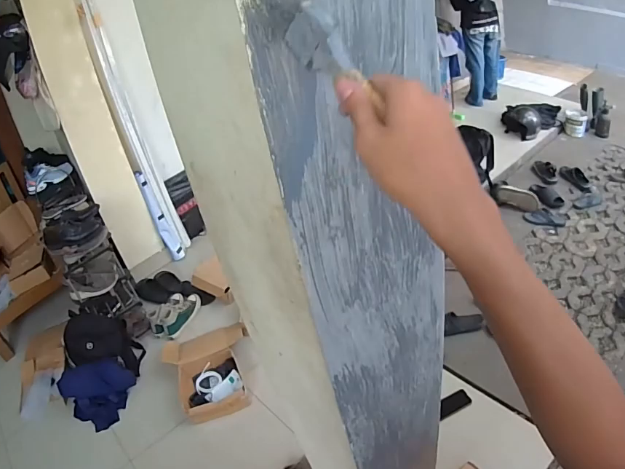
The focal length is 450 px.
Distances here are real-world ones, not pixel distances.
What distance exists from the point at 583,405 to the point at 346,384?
1.385 feet

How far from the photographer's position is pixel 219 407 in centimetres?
165.4

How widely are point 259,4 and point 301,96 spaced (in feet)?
0.315

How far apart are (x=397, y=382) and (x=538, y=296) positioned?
526 millimetres

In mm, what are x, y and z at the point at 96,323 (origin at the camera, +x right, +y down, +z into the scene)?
(-948, 368, 1763)

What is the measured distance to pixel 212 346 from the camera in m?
1.850

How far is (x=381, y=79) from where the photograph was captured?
0.302 m

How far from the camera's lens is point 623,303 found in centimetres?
170.7

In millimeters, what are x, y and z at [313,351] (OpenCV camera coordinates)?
(1, 154, 580)

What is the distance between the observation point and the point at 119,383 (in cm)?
172.4

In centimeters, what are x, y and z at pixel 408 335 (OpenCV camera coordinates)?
(15.3, 16.0, 69.1)

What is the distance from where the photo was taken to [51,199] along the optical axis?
2.172 meters

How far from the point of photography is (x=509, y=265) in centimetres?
24.7

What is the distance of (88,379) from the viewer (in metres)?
1.741

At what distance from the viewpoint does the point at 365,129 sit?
287 millimetres
